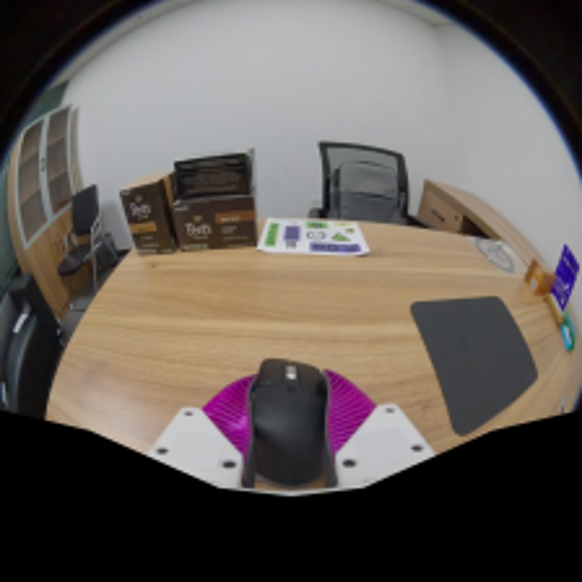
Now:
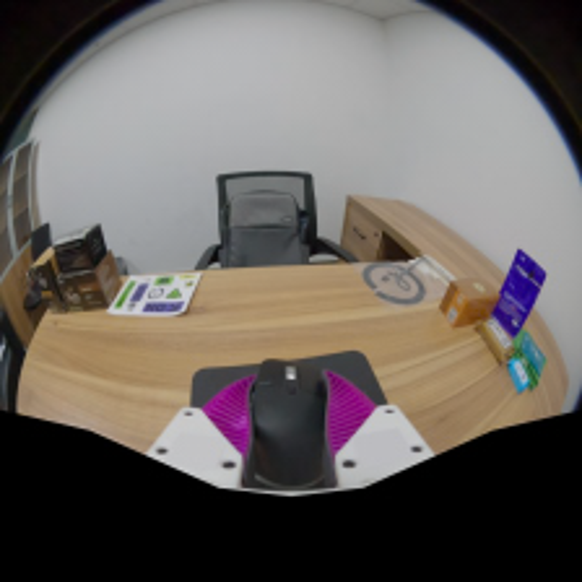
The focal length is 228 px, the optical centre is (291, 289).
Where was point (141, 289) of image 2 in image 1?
[293, 230]
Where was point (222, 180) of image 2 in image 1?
[323, 147]
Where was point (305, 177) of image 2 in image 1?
[398, 157]
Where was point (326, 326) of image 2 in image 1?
[474, 277]
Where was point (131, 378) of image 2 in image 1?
[338, 315]
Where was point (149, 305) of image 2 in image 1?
[316, 245]
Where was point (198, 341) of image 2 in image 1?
[395, 279]
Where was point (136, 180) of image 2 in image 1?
[206, 144]
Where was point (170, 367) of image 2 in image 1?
[381, 301]
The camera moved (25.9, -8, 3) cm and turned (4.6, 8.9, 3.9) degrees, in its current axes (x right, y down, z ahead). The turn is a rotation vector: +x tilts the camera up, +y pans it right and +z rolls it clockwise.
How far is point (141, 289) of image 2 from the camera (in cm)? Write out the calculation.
In image 1: (293, 230)
Lens distortion: too large to triangulate
Depth ≈ 42.7 cm
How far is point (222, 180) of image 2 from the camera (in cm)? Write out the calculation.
In image 1: (323, 147)
Lens distortion: too large to triangulate
Depth ≈ 85.0 cm
